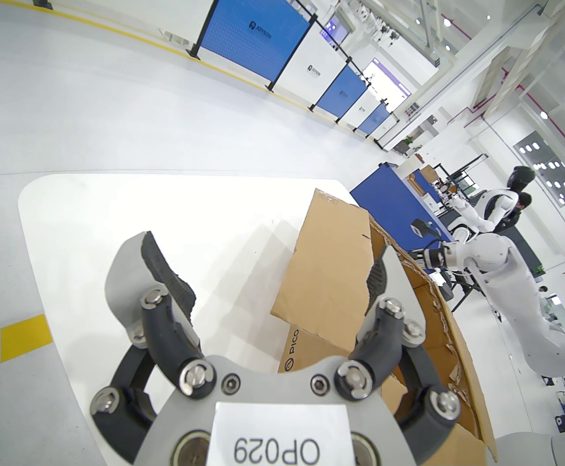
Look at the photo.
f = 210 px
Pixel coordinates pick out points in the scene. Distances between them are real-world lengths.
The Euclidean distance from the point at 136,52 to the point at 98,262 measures 2.4m.
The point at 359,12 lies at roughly 4.2m from the camera.
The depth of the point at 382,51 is 5.2m.
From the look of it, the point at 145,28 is 1.9m from the camera.
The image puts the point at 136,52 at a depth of 1.7m.
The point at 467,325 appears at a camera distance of 3.1m.
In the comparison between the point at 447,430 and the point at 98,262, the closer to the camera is the point at 447,430.
